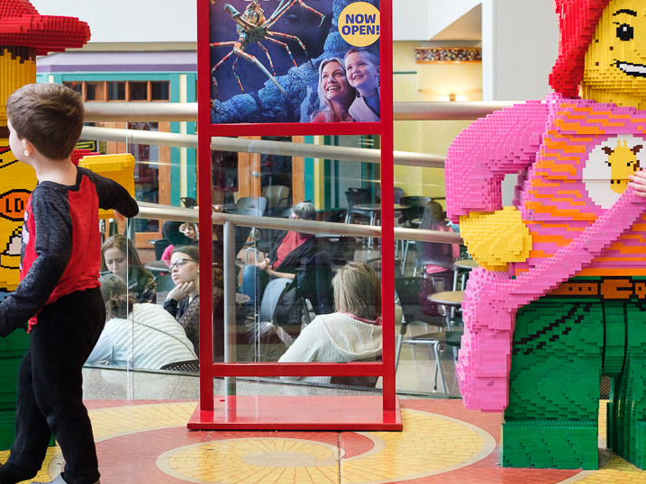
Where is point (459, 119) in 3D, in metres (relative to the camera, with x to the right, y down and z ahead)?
(0.45, -0.40, 3.73)

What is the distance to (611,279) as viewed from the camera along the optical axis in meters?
2.82

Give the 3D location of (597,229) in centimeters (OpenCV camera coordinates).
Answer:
(66, -3, 274)

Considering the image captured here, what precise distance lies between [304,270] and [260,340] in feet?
0.90

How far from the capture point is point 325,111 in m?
3.23

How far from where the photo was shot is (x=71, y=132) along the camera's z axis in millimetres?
2446

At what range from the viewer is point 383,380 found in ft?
10.9

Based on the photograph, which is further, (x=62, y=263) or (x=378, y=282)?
(x=378, y=282)

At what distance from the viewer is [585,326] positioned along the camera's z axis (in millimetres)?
2800

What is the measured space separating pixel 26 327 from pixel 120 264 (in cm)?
124

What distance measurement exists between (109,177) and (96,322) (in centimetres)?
50

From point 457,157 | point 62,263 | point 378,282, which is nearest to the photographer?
point 62,263

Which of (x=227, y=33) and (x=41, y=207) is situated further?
(x=227, y=33)

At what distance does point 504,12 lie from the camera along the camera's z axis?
6946mm

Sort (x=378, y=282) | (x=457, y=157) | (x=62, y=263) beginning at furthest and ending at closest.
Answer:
1. (x=378, y=282)
2. (x=457, y=157)
3. (x=62, y=263)

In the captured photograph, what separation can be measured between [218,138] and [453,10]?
5594 millimetres

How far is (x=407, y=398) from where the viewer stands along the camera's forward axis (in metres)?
3.95

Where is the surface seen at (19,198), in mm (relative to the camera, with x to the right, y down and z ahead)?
(-801, -115, 2927)

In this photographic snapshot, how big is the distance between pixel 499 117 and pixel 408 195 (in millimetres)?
1286

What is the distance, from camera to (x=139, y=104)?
12.1ft

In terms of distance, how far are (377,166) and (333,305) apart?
0.51m

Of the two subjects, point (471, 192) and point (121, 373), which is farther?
point (121, 373)

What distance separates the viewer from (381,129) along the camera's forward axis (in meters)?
3.22
